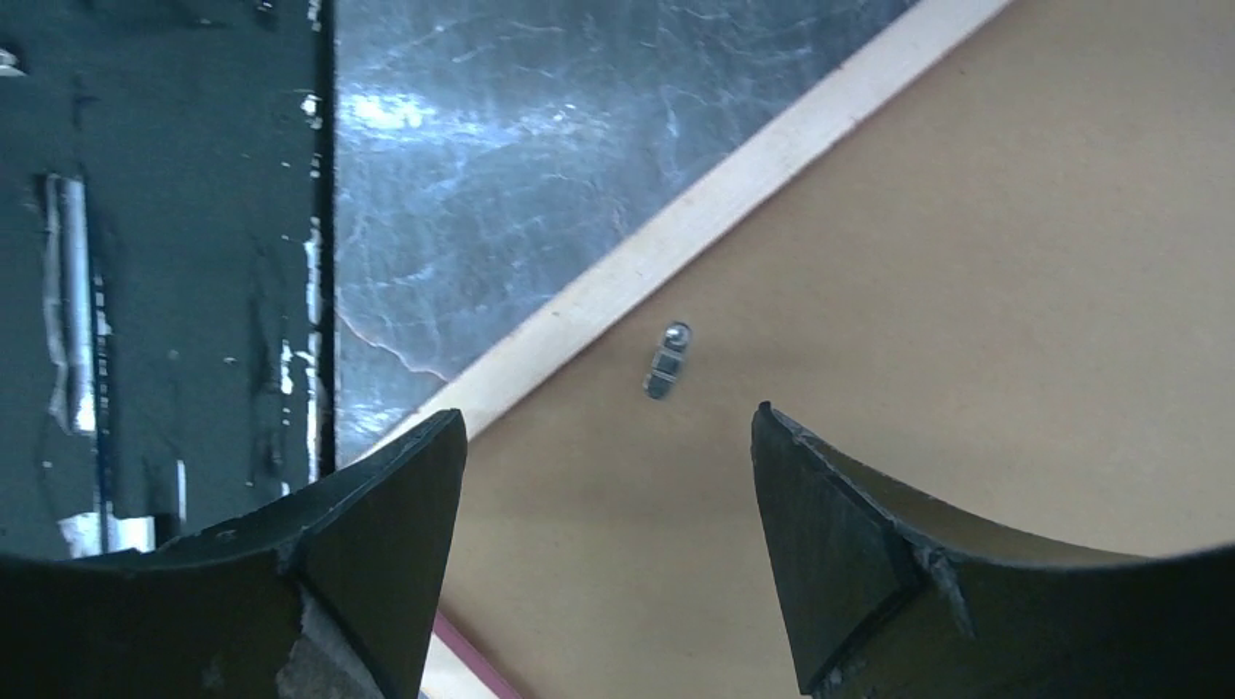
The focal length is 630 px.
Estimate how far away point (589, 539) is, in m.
0.195
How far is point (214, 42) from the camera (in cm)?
17.0
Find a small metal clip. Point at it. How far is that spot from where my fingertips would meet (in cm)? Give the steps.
Where the fingertips would meet: at (607, 422), depth: about 15.0 cm
Small metal clip: at (670, 353), depth: about 18.5 cm
Forward = object depth - fingertip depth = 18.5 - 15.0 = 3.5 cm
Right of the fingertips: about 1.8 cm
Down from the fingertips: about -1.6 cm
Total distance = sqrt(forward^2 + right^2 + down^2) = sqrt(3.5^2 + 1.8^2 + (-1.6)^2) = 4.2 cm
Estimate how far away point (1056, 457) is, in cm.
20.2
